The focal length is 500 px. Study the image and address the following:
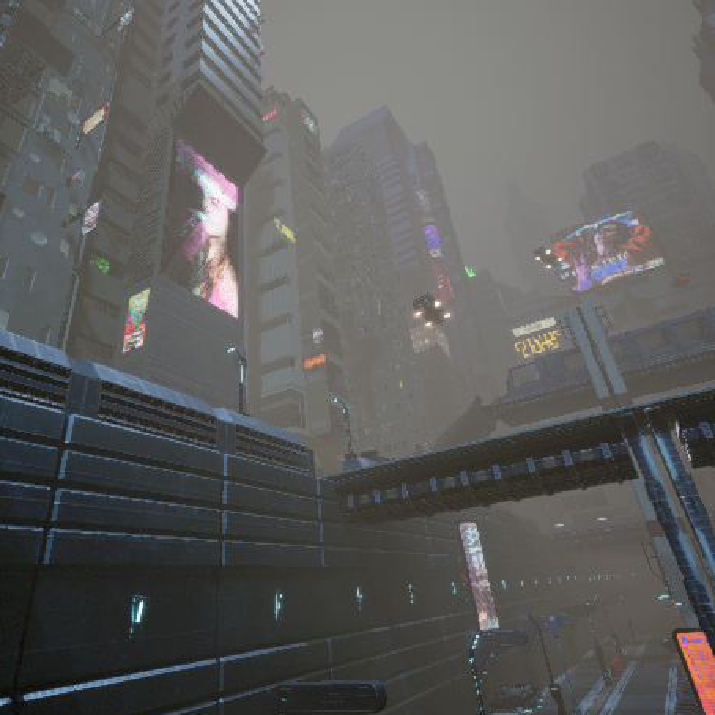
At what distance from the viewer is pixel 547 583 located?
2256 inches

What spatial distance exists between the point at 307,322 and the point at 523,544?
3488 cm

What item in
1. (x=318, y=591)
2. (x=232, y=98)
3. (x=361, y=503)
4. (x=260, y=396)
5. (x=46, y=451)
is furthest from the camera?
(x=260, y=396)

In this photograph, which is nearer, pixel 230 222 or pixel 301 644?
pixel 301 644

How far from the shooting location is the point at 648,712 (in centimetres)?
3367

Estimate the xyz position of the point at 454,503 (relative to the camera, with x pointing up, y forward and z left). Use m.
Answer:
(-5.92, 22.21, -3.92)

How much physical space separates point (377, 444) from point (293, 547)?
5603 cm

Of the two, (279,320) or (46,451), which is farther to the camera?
(279,320)

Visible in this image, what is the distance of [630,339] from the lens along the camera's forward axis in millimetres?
43322

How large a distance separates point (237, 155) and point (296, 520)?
35.8 m

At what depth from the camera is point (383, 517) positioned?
23591mm

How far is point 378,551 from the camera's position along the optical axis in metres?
26.1

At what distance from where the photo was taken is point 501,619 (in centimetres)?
4026

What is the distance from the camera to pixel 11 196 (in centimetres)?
2642

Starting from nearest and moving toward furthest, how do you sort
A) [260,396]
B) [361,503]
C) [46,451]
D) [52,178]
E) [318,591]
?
[46,451] → [318,591] → [361,503] → [52,178] → [260,396]

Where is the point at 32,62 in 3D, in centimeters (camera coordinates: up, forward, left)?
(1960, 3004, 2163)

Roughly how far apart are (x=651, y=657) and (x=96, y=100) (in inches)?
2799

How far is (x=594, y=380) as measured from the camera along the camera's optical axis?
42.6 m

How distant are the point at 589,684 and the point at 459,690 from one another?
20.9 meters

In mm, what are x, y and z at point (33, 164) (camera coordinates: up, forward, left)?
(11738, 28175, 19703)

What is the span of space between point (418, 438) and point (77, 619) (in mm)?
69058

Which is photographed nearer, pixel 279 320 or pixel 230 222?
pixel 230 222

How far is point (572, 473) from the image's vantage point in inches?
784
